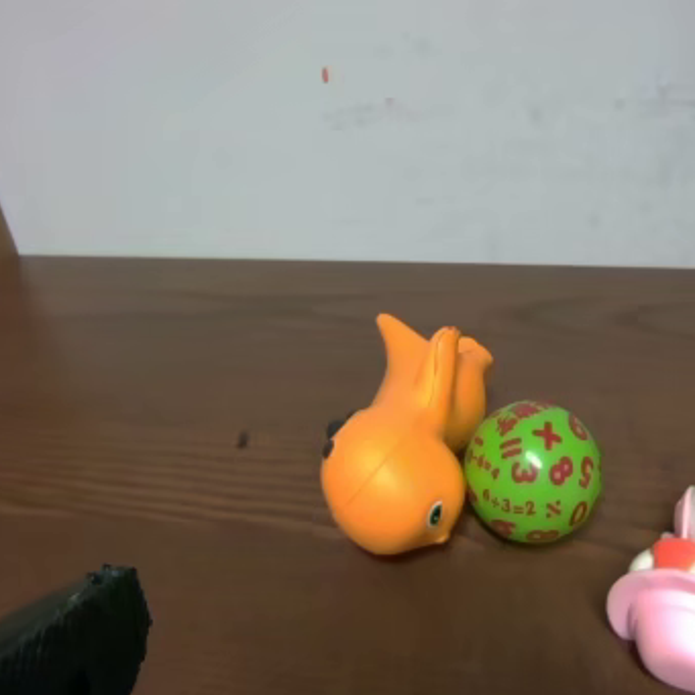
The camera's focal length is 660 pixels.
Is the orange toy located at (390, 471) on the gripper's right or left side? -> left
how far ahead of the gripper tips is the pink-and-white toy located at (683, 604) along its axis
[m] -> 0.11 m
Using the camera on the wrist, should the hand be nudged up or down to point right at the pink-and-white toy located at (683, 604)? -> down
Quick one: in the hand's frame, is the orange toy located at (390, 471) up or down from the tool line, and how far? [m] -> down: 0.10 m
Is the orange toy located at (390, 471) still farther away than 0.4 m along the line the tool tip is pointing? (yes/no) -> no
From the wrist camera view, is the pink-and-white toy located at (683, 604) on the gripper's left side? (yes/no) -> no
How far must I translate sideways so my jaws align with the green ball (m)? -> right: 0.04 m
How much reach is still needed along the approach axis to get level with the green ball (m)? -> 0.18 m
